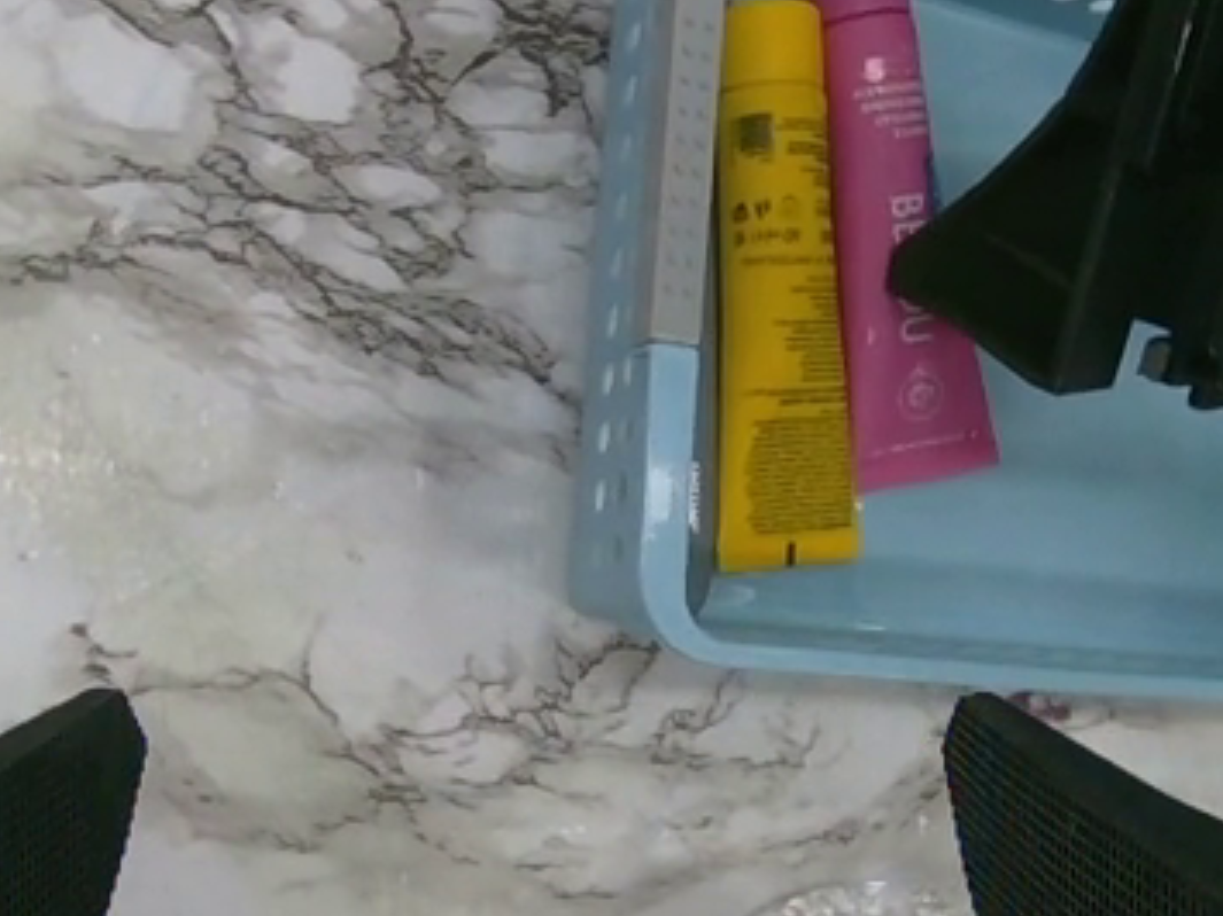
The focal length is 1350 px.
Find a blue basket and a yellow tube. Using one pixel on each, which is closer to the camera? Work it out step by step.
Blue basket: at (1152, 545), depth ≈ 42.8 cm
Yellow tube: at (783, 397), depth ≈ 35.9 cm
Comparison: 35.9 < 42.8
Answer: yellow tube
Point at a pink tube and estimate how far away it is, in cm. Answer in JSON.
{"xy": [921, 425], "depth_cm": 38.3}
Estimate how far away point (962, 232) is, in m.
0.338
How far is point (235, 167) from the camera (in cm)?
32.7
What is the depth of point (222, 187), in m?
0.326
